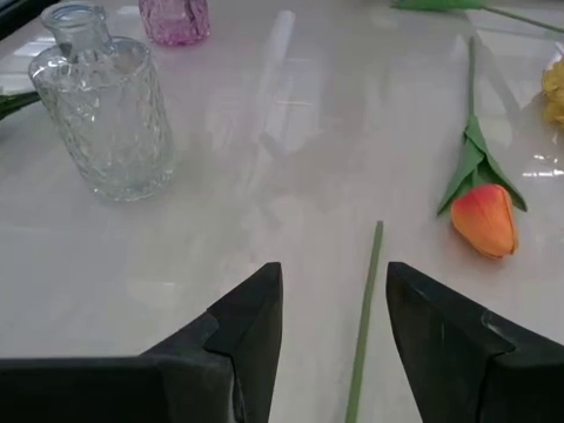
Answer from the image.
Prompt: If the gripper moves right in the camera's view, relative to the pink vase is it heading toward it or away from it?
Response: away from it

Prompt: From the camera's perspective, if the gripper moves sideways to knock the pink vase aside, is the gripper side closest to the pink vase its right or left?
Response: left

